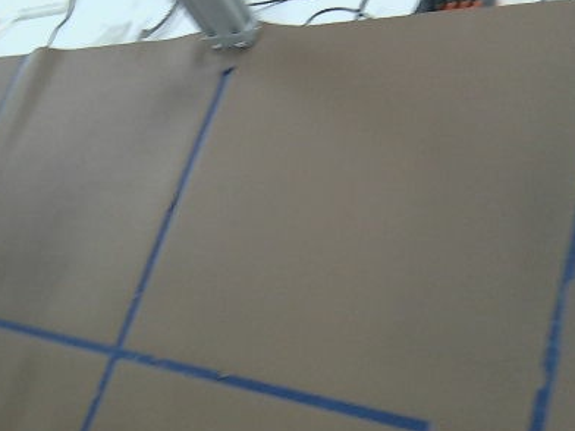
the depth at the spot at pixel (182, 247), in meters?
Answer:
0.695 m, roughly.
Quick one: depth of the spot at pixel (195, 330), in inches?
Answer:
That's 25.1 in.
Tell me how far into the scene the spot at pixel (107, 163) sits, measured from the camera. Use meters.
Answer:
Roughly 0.813 m.
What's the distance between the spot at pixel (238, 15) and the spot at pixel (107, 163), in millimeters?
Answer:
Around 232 mm, point to point.
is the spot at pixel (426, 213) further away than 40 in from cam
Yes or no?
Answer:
No.
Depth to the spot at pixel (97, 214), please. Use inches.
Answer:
Its depth is about 30.6 in.
